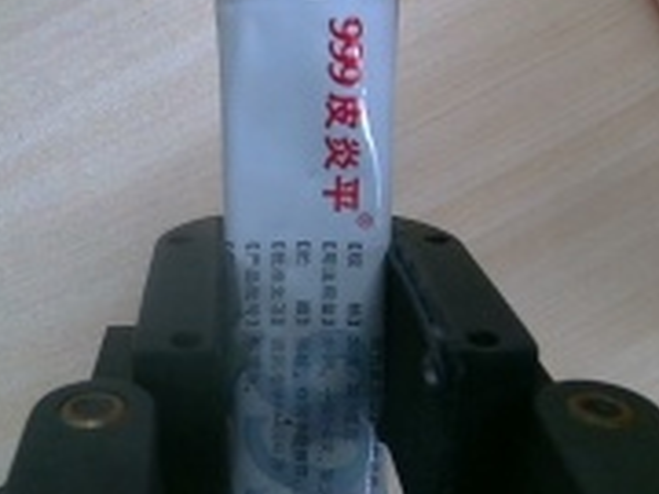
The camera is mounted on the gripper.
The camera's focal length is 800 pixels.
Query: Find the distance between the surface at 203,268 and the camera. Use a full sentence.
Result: The photo places the surface at 203,268 at a depth of 0.091 metres.
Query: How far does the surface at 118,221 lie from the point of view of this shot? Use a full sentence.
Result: The distance between the lens and the surface at 118,221 is 0.162 metres.
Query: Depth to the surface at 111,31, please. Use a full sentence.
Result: The z-distance from the camera to the surface at 111,31 is 0.163 metres.
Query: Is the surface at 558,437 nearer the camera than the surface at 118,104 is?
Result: yes
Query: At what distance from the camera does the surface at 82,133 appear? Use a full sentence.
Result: Judging by eye, the surface at 82,133 is 0.161 metres from the camera.
